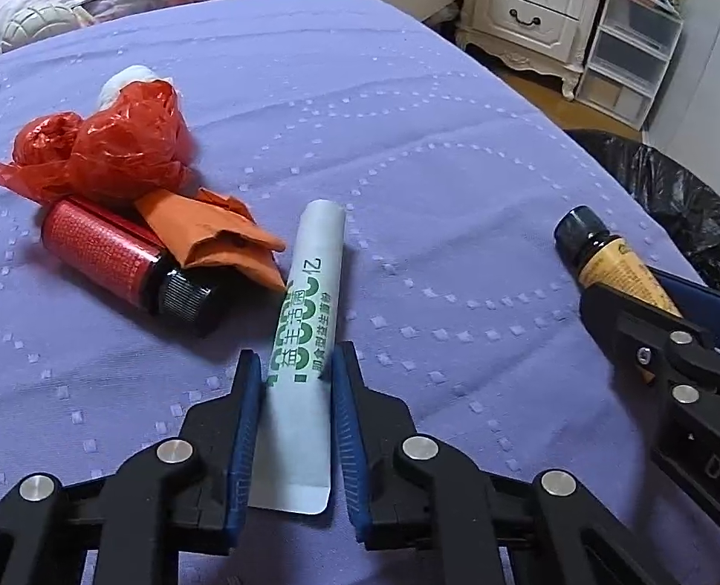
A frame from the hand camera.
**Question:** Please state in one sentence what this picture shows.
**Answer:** The picture shows a black and blue gripper positioned around a slim white packet with green printing, with small bottles and crumpled wrappers nearby on a purple cloth.

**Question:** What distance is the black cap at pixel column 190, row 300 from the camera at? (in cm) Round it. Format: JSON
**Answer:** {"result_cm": 12}

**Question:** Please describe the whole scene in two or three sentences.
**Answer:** A purple cloth with a pattern of small pale marks covers a broad surface, on which lie a white packet, a red bottle with a black cap, crumpled red plastic and a crumpled orange piece. On the right, a second black gripper is beside a small bottle with a yellowish label and a dark cap. In the background are a white chest of drawers, a stack of clear plastic drawers and a bin lined with a black bag.

